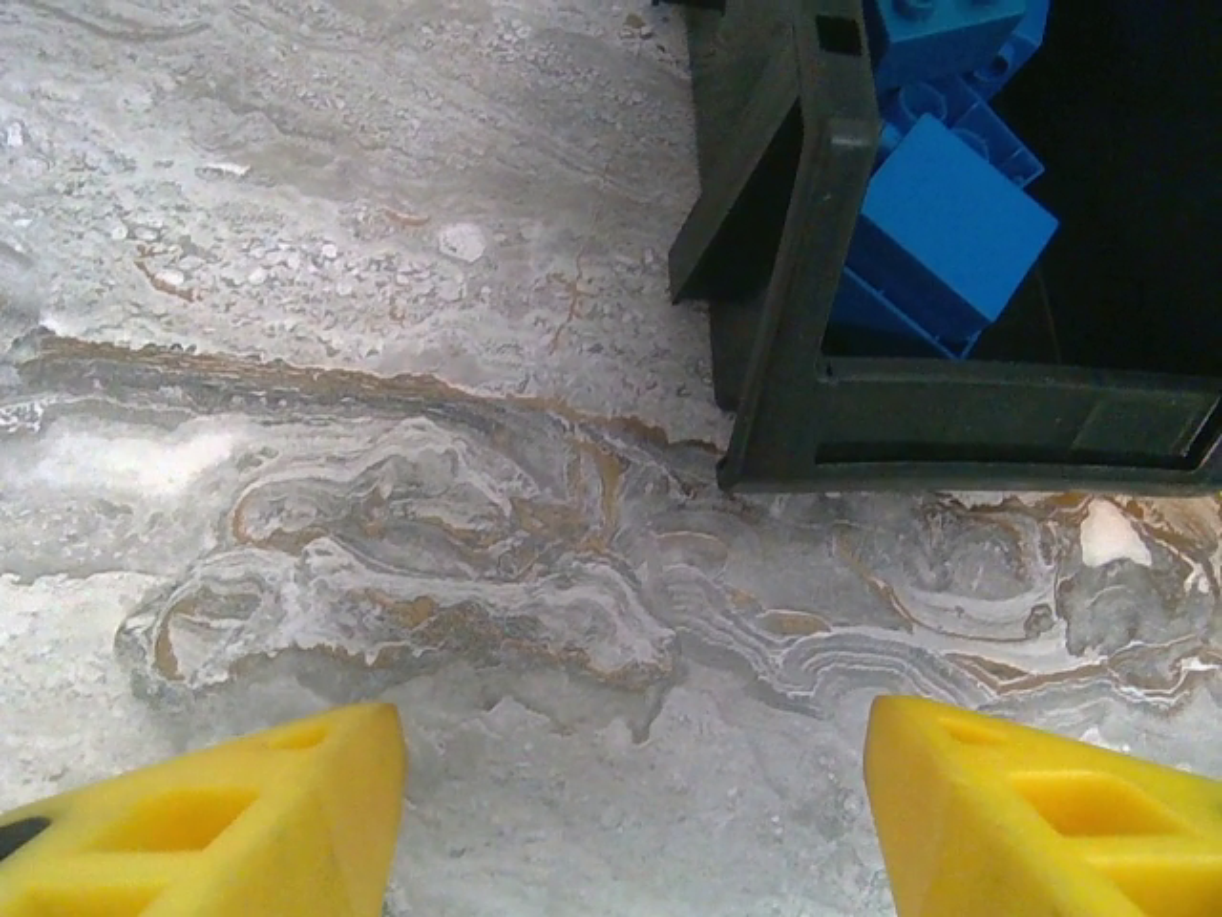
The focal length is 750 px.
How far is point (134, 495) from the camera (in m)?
0.14
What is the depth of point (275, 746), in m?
0.08
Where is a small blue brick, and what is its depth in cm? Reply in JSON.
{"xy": [948, 239], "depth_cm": 15.5}
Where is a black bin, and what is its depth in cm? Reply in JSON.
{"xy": [1089, 390], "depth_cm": 14.7}
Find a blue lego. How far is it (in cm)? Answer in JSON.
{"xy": [923, 39], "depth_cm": 16.5}
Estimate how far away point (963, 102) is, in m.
0.19
